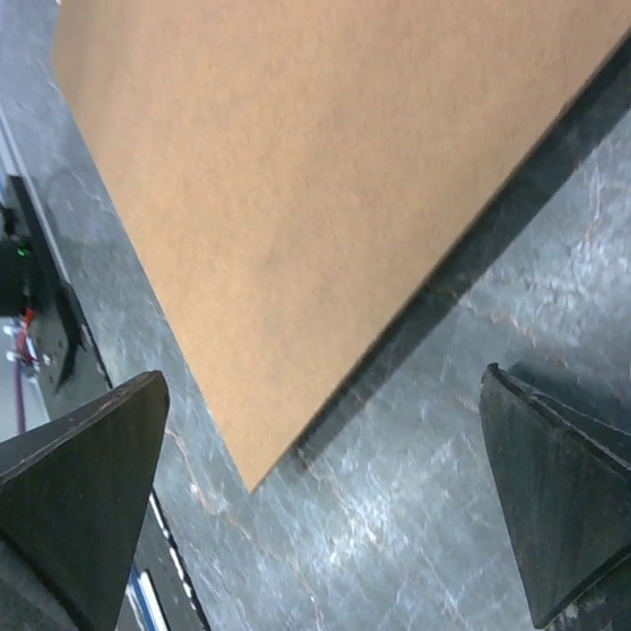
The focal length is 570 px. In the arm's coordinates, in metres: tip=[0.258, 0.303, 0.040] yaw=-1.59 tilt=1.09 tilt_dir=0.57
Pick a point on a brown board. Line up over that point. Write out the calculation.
Brown board: at (310, 131)
Where the gripper would land: (409, 368)
Offset right in the picture ≈ -0.033 m
Offset up in the picture ≈ 0.075 m
Picture right, in the arm's axes = (cos(yaw), sin(yaw)) = (cos(-1.59), sin(-1.59)) = (-0.019, -1.000)
Picture up, in the arm's axes = (-sin(yaw), cos(yaw)) = (1.000, -0.019)
Move = offset right × picture right + offset up × picture up = -0.033 × (-0.019, -1.000) + 0.075 × (1.000, -0.019) = (0.076, 0.032) m
Goal = tip + move = (0.258, 0.303) + (0.076, 0.032) = (0.334, 0.335) m
Length of the move = √(0.076² + 0.032²) = 0.082 m
Lined up already (within 0.02 m)? 0.082 ≥ 0.02, so no
